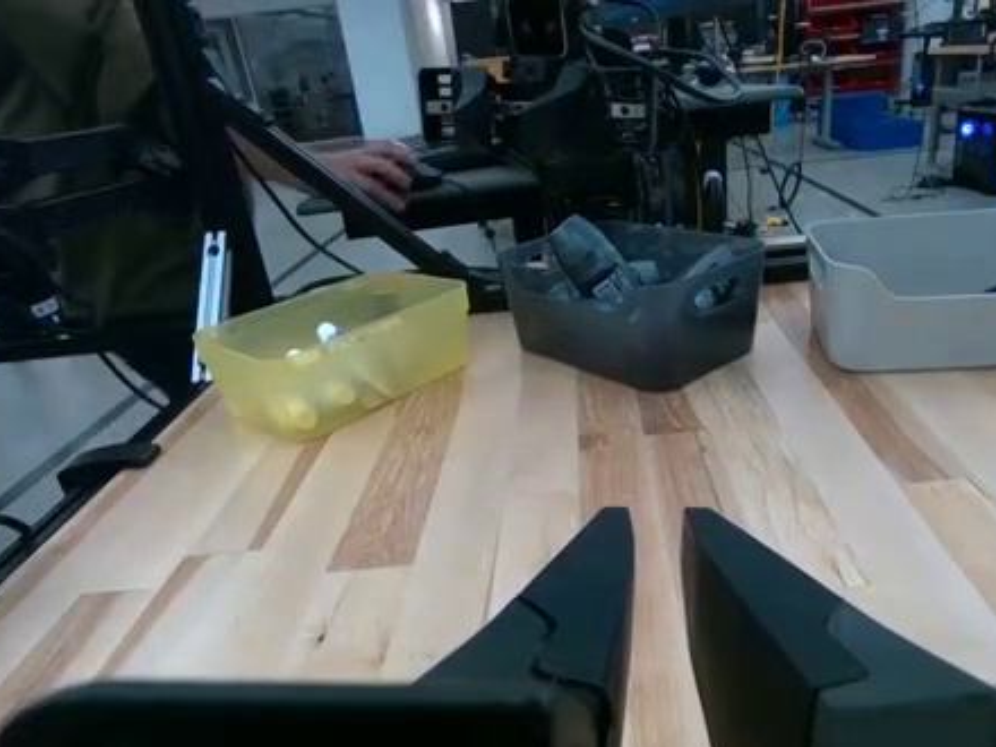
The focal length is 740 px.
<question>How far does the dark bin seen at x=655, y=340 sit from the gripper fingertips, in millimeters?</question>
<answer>413</answer>
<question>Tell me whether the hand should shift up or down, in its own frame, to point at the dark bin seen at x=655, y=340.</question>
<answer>down</answer>
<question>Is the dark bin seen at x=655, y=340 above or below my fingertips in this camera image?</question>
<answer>above</answer>
